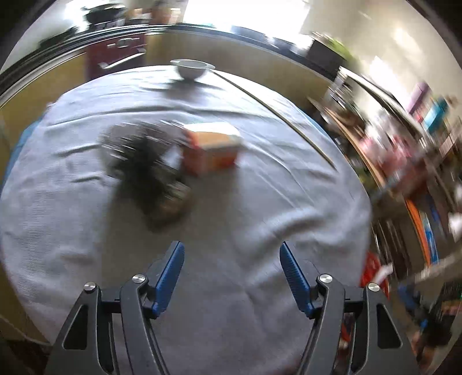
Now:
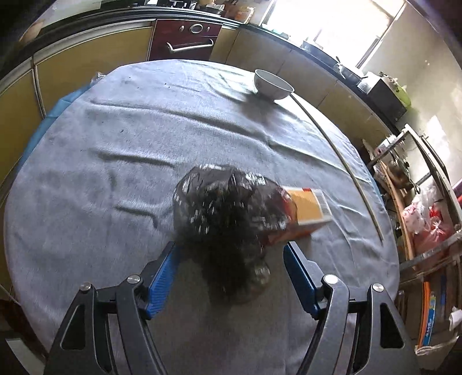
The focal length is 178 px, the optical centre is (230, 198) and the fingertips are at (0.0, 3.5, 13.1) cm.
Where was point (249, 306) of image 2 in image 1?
[182, 225]
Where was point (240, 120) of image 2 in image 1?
[163, 101]
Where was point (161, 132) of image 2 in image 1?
[101, 127]
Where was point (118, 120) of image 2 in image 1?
[69, 130]
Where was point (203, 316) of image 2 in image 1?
[145, 242]
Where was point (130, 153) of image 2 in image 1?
[80, 146]
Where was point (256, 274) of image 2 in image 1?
[170, 186]
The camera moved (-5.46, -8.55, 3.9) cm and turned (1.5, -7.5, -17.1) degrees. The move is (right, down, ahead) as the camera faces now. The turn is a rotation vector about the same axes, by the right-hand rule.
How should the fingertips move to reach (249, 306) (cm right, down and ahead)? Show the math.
Same point in image 1: (182, 225)
Lens distortion: too large to triangulate
Estimated depth ~ 15.7 cm
Right of the camera ~ 1.9 cm
Down from the camera ~ 11.1 cm
Offset = (right, down, depth) - fingertips = (1.9, 11.1, 15.7) - (0.0, 3.5, 13.1) = (1.9, 7.6, 2.6) cm
Between the fingers? no
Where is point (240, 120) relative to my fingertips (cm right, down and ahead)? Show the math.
Same point in image 1: (163, 101)
Lens distortion: too large to triangulate
Estimated depth ~ 31.0 cm
Right of the camera ~ 1.9 cm
Down from the camera ~ -14.7 cm
Offset = (right, down, depth) - fingertips = (1.9, -14.7, 31.0) - (0.0, 3.5, 13.1) = (1.9, -18.2, 17.9) cm
Between the fingers? no
